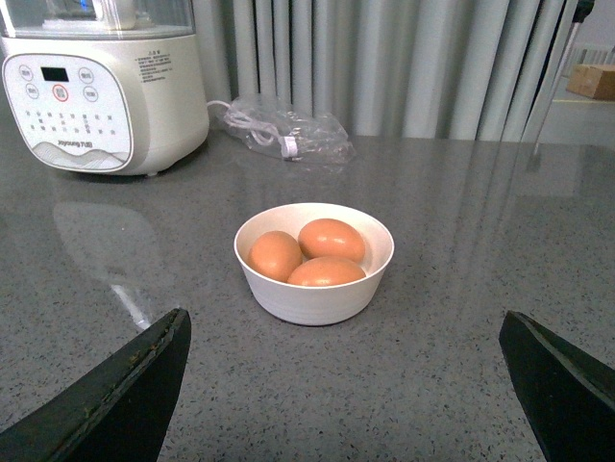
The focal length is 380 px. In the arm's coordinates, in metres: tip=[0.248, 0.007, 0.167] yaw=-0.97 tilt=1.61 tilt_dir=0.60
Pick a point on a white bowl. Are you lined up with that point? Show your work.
White bowl: at (293, 303)
Going straight down, the gripper lands: below the picture
Gap right in the picture ≈ -0.019 m
Gap up in the picture ≈ 0.125 m
Picture right, in the arm's axes = (cos(yaw), sin(yaw)) = (cos(-0.97), sin(-0.97)) = (0.565, -0.825)
Picture up, in the arm's axes = (-sin(yaw), cos(yaw)) = (0.825, 0.565)
Move = gap right × picture right + gap up × picture up = -0.019 × (0.565, -0.825) + 0.125 × (0.825, 0.565) = (0.092, 0.086) m
New position = tip + move = (0.248, 0.007) + (0.092, 0.086) = (0.340, 0.093) m
Length of the move = √(0.092² + 0.086²) = 0.126 m
Lined up (within 0.02 m)? 0.126 ≥ 0.02, so no
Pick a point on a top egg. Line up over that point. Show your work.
Top egg: at (325, 236)
Going straight down, the gripper lands: below the picture
Gap right in the picture ≈ 0.004 m
Gap up in the picture ≈ 0.194 m
Picture right, in the arm's axes = (cos(yaw), sin(yaw)) = (cos(-0.97), sin(-0.97)) = (0.565, -0.825)
Picture up, in the arm's axes = (-sin(yaw), cos(yaw)) = (0.825, 0.565)
Move = gap right × picture right + gap up × picture up = 0.004 × (0.565, -0.825) + 0.194 × (0.825, 0.565) = (0.162, 0.106) m
New position = tip + move = (0.248, 0.007) + (0.162, 0.106) = (0.410, 0.113) m
Length of the move = √(0.162² + 0.106²) = 0.194 m
Lined up already (within 0.02 m)? 0.194 ≥ 0.02, so no
